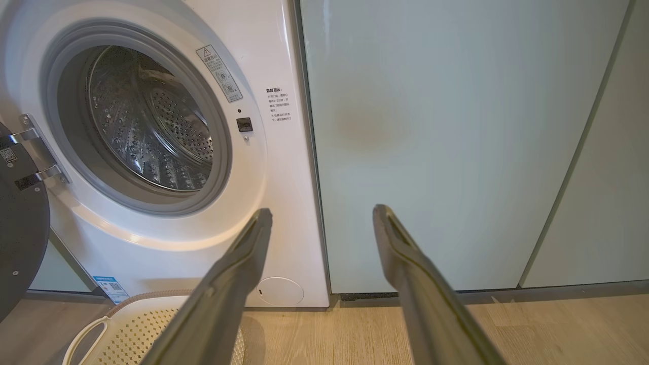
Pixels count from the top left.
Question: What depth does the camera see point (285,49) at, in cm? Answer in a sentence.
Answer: The distance from the camera to point (285,49) is 33 cm.

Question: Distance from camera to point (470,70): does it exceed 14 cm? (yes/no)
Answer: Yes

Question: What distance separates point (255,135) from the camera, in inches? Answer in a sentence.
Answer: The camera sees point (255,135) at a depth of 16 in.

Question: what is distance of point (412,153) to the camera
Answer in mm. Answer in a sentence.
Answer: The depth of point (412,153) is 393 mm.

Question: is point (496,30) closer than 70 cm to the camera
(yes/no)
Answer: Yes

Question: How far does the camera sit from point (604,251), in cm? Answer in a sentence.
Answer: The depth of point (604,251) is 47 cm.

